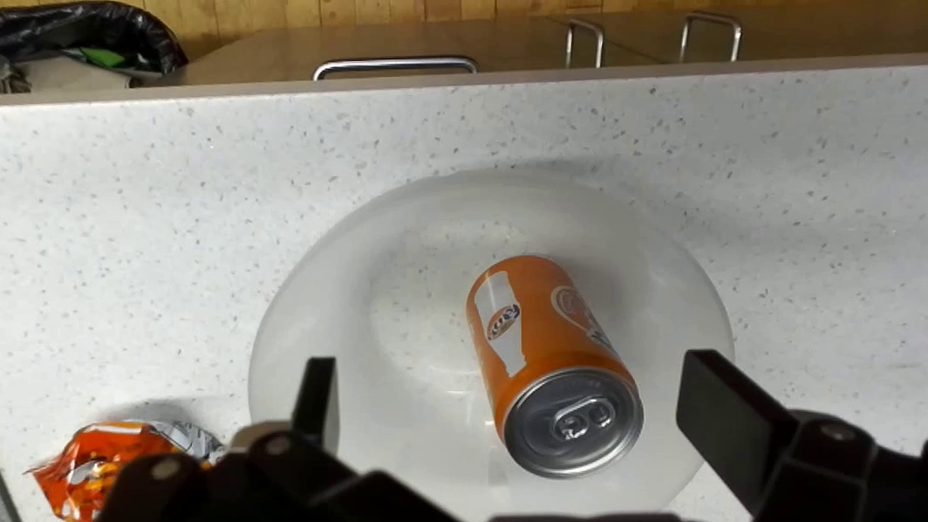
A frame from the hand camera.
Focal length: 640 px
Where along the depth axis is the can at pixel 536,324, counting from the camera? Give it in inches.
10.3
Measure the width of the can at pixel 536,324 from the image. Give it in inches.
2.1
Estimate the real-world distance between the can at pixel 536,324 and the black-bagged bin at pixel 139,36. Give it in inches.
22.4
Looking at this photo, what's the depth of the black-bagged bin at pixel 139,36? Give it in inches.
25.4
